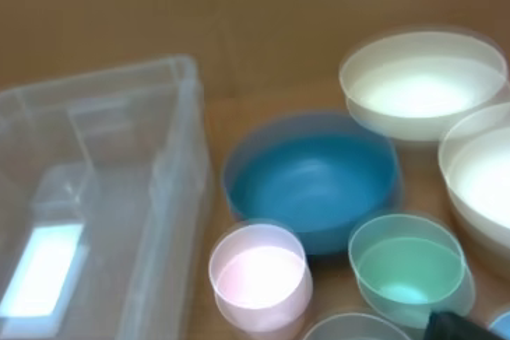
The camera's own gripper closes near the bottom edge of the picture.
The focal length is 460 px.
The approach depth from the fingertips to the dark blue bowl at pixel (310, 171) is about 399 millimetres.
To line up with the dark blue bowl at pixel (310, 171), the gripper must shift right.
The estimated depth of the green cup from the camera is 359 millimetres.
The green cup is positioned to the gripper's right.
